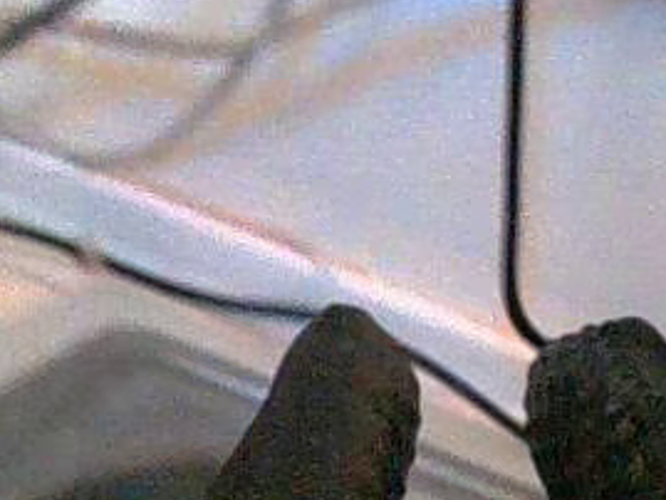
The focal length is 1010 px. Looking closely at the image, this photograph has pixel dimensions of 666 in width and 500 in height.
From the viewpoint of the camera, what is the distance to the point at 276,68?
0.42 metres

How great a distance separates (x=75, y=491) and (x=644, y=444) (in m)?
0.23

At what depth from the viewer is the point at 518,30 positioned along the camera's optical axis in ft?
1.06

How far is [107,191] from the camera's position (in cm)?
44.4

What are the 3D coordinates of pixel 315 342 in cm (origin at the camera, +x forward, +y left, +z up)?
(9.9, 0.2, -0.9)

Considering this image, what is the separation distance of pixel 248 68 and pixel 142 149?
0.204 ft

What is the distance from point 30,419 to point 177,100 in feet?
0.59

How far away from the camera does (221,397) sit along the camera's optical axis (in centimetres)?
35.5

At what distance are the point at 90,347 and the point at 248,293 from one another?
92 mm

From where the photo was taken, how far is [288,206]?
44.0 cm

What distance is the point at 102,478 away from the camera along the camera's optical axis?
291mm

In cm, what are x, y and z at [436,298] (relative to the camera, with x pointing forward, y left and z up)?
(43.4, -4.6, -2.2)

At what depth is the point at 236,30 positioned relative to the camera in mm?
424

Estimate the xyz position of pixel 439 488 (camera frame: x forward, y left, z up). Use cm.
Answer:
(34.4, -3.8, -8.5)

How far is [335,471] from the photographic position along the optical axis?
0.242 ft

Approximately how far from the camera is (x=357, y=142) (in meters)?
0.43
